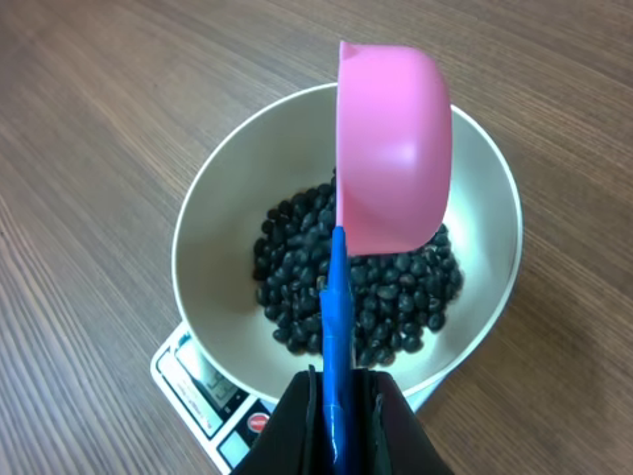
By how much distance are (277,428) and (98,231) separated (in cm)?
36.5

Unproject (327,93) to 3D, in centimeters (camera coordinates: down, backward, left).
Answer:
(-8.0, -23.8, -0.7)

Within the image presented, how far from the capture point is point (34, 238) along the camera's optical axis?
1.321 feet

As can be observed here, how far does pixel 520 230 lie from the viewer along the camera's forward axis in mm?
172

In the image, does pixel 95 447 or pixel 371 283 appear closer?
pixel 371 283

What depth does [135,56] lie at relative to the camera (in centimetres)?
46.3

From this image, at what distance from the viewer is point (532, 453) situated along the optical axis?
8.94 inches

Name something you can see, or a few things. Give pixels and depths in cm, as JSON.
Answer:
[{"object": "scoop handle", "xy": [335, 304], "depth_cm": 8.7}, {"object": "bowl", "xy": [212, 211], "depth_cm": 24.4}]

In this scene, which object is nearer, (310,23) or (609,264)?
(609,264)

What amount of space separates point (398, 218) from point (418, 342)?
0.372ft

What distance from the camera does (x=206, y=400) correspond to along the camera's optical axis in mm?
277

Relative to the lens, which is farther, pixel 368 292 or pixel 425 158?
pixel 368 292

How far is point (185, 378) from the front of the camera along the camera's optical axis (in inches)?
11.30

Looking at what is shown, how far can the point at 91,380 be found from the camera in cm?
32.8

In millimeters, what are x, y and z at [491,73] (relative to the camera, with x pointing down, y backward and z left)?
(-130, -327, -138)

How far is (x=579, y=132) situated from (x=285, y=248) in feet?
0.724

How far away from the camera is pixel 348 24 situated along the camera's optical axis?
1.287ft

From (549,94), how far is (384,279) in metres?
0.200
